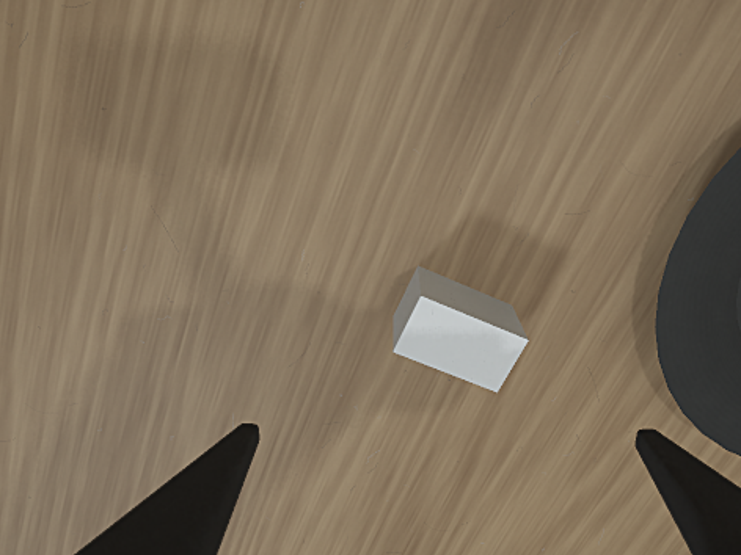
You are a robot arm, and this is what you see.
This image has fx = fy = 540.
Input: Is the block less than 4 in from where the fingers end? Answer in JSON.
Output: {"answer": true}
Input: The gripper needs to line up with the surface at column 203, row 377; what side-to-side move does that take in inches? Answer in JSON. Positive means right.
Output: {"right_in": -3.9}
Input: How far apart are the fingertips and the surface at column 569, row 68 in inches? Answer in JSON.
Output: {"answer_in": 5.3}
